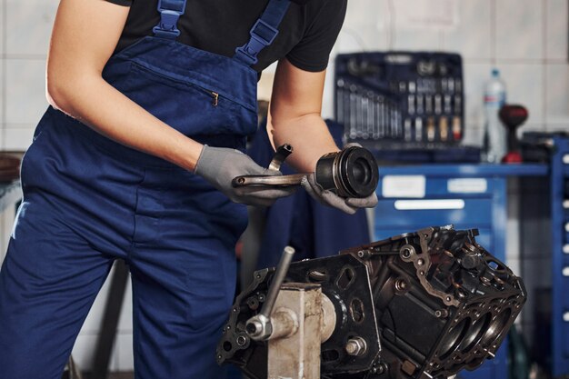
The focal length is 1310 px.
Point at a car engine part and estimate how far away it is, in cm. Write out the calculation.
Pixel: (326, 174)
Opposite edges: (232, 181), (377, 172)
Size in pixels = √((377 − 232)² + (181 − 172)²) = 145 px
Physical size ≈ 22.2 cm
Distance = focal length × physical size ÷ size in pixels = 1310 × 22.2 ÷ 145 = 200.6 cm
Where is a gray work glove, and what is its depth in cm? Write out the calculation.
Pixel: (234, 167)
Opposite edges: (200, 156), (287, 195)
Size in pixels = √((287 − 200)² + (195 − 156)²) = 95 px
Physical size ≈ 15.2 cm
Distance = focal length × physical size ÷ size in pixels = 1310 × 15.2 ÷ 95 = 209.6 cm
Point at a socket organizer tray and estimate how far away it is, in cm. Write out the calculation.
Pixel: (400, 99)
Opposite edges: (335, 92), (464, 105)
Size in pixels = √((464 − 335)² + (105 − 92)²) = 130 px
Physical size ≈ 41.2 cm
Distance = focal length × physical size ÷ size in pixels = 1310 × 41.2 ÷ 130 = 415.2 cm
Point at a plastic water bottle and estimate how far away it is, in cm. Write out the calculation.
Pixel: (494, 118)
Opposite edges: (494, 68), (494, 162)
Size in pixels = 162 − 68 = 94 px
Physical size ≈ 29.9 cm
Distance = focal length × physical size ÷ size in pixels = 1310 × 29.9 ÷ 94 = 416.7 cm
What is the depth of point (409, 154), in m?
3.78
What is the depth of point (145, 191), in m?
2.22
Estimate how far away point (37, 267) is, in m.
2.17
